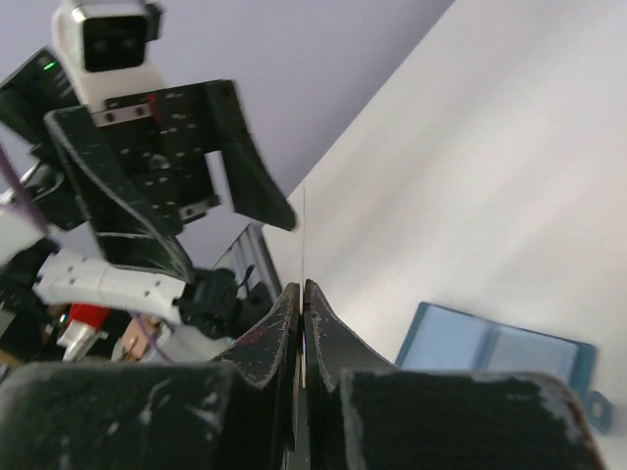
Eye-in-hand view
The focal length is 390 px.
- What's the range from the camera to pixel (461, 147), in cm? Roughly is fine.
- 50 cm
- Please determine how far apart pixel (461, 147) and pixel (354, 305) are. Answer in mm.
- 251 mm
